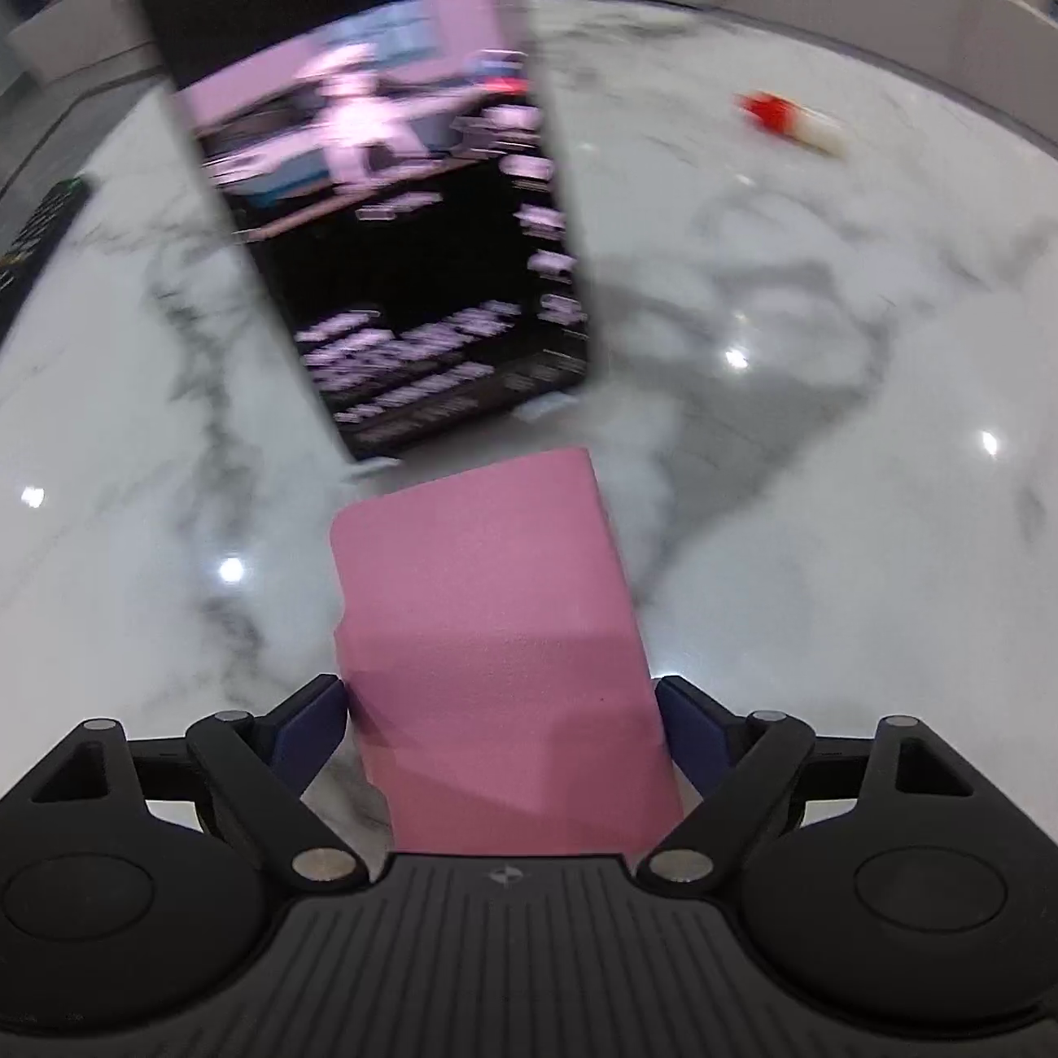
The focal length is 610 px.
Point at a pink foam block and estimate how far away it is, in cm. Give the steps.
Location: (493, 636)
Opposite edges: (356, 711), (640, 640)
Apparent size = sqrt((640 - 356)^2 + (711 - 640)^2) = 293 px
Real size: about 6.8 cm
Depth = focal length * real size / apparent size = 610 * 6.8 / 293 = 14.2 cm
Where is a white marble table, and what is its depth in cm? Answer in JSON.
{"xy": [867, 570], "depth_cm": 16.7}
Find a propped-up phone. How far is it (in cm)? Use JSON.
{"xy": [404, 245], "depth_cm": 13.0}
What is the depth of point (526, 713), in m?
0.13
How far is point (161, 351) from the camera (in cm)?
21.7
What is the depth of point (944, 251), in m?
0.19
